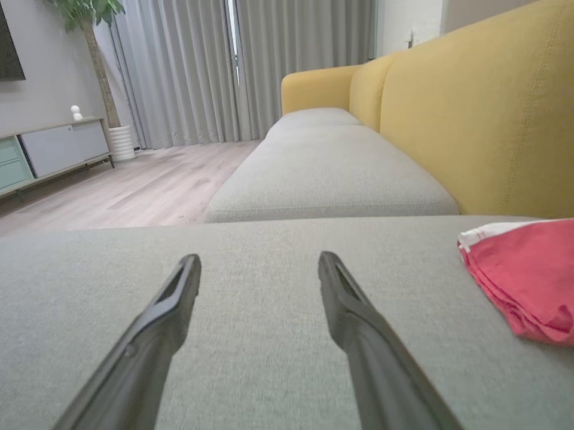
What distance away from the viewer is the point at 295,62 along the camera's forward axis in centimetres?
343.3

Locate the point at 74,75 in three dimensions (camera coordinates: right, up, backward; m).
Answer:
(-2.136, 1.418, -2.827)

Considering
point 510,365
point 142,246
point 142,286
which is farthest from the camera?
point 142,246

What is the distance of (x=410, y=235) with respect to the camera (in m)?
0.393

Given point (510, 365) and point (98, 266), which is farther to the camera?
point (98, 266)

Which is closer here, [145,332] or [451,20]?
[145,332]

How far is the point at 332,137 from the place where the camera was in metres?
1.192

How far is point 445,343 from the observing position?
0.227 m

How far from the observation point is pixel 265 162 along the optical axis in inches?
34.98

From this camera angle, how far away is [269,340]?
230mm

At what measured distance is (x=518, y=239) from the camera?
29.5cm

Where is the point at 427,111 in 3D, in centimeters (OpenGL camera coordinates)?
(39.4, 29.1, -89.4)

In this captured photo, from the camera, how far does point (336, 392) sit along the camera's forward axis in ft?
0.630

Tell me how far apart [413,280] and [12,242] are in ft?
2.116

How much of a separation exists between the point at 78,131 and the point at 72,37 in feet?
3.861

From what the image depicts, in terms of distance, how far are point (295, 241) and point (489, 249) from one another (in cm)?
20.3

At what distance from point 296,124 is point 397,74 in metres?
0.657

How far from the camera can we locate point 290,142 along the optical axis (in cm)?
115.7

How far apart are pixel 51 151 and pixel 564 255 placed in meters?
2.849

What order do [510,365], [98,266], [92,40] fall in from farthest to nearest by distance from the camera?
[92,40]
[98,266]
[510,365]

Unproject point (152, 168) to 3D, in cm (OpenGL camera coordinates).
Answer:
(-127.1, 44.8, -271.7)

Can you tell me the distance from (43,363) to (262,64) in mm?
3725

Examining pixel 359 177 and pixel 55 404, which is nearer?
pixel 55 404
